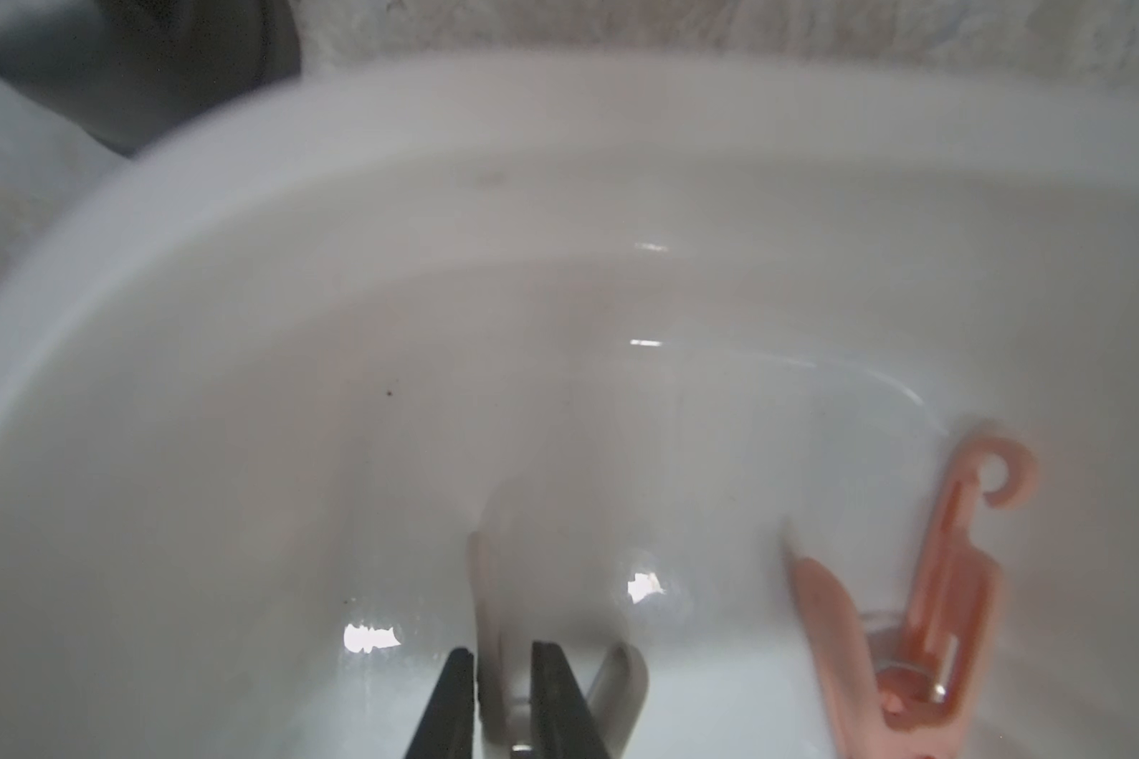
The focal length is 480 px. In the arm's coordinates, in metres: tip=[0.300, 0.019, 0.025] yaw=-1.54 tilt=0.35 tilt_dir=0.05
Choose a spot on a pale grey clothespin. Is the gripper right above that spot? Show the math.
Pale grey clothespin: pixel (484, 590)
Spot straight below the gripper: (505, 638)
Offset right in the image ≈ -0.005 m
Offset up in the image ≈ 0.010 m
Image right, in the arm's axes = (cos(yaw), sin(yaw)) = (cos(-1.54), sin(-1.54)) = (0.031, -1.000)
Image up, in the arm's axes = (-sin(yaw), cos(yaw)) = (1.000, 0.031)
Move = offset right * image right + offset up * image up = -0.005 * (0.031, -1.000) + 0.010 * (1.000, 0.031) = (0.010, 0.005) m
New position = tip + move = (0.300, 0.019) + (0.010, 0.005) = (0.310, 0.024) m
Distance to move = sqrt(0.010^2 + 0.005^2) = 0.011 m
Lined up (within 0.02 m)? 0.011 < 0.02, so yes
